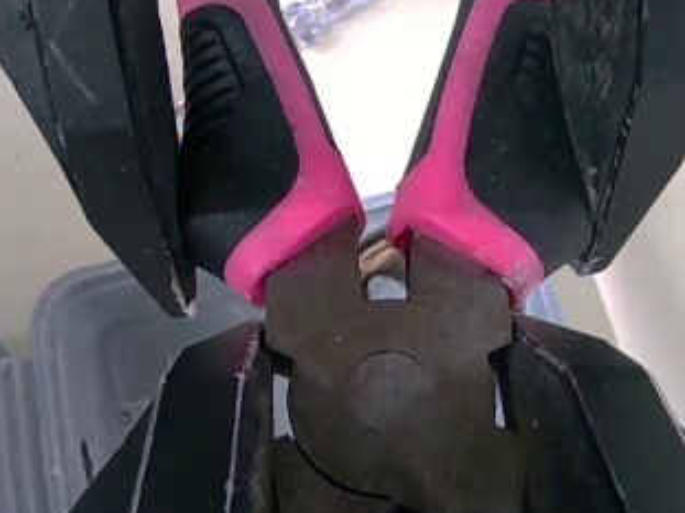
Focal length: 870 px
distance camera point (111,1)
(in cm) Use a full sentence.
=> From the look of it, point (111,1) is 7.4 centimeters from the camera.
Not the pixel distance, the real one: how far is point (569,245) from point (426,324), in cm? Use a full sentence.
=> The vector from point (569,245) to point (426,324) has a length of 1.8 centimeters.
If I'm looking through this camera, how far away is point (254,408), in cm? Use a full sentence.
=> Looking through the camera, point (254,408) is about 7.9 centimeters away.
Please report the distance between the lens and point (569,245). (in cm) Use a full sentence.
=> Point (569,245) appears at a camera distance of 9.1 centimeters.
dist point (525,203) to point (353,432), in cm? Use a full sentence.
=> The vector from point (525,203) to point (353,432) has a length of 3.0 centimeters.
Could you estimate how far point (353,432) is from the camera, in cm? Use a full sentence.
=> Looking through the camera, point (353,432) is about 8.2 centimeters away.
